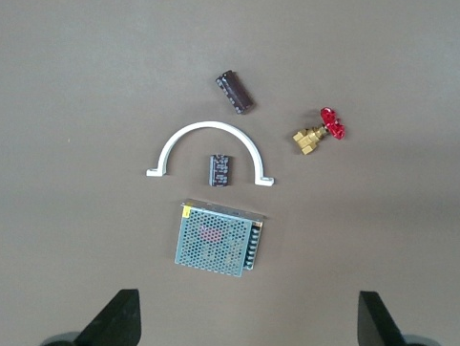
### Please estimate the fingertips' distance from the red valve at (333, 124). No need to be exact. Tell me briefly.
Distance is 40 cm.

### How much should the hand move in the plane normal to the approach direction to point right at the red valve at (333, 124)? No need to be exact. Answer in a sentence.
The gripper should go 10 cm to the right and 10 cm up.

